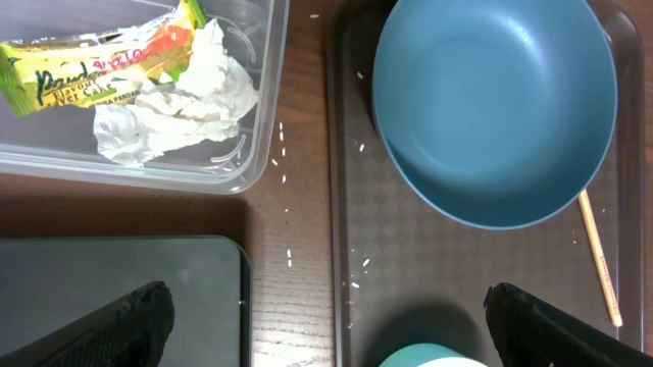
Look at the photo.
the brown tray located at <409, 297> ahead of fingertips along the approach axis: 14.0 centimeters
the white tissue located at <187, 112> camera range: 21.0 centimeters
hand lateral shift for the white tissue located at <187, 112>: Left by 9.0 centimeters
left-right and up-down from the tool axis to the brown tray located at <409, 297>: Right by 6.9 centimeters / down by 13.8 centimeters
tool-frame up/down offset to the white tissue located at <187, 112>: Up by 2.1 centimeters
